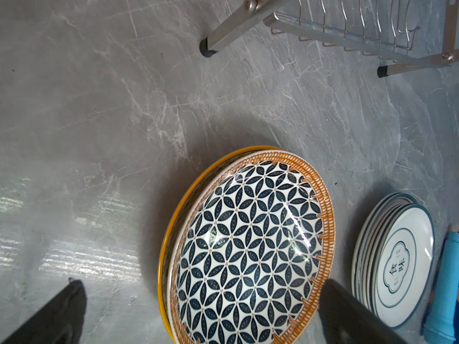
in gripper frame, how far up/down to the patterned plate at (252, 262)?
Go 0.132 m down.

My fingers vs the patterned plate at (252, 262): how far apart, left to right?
Something like 0.057 m right.

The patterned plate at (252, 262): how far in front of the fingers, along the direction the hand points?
The patterned plate at (252, 262): 0.130 m.

